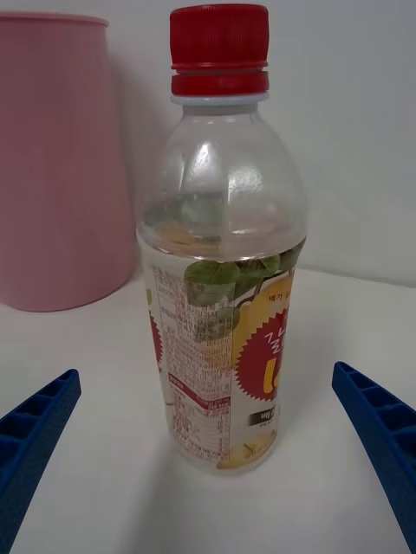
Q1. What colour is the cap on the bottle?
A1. The bottle's cap is red.

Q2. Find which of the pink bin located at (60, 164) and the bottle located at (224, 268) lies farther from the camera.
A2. the pink bin

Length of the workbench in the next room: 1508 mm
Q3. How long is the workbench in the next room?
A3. 1508 mm

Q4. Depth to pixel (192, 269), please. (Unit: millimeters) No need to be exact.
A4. approximately 116 mm

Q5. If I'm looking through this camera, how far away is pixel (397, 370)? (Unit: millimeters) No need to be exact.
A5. approximately 245 mm

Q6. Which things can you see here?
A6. A plastic bottle, a pink container and blue gripper fingers

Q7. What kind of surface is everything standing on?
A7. A plain white surface

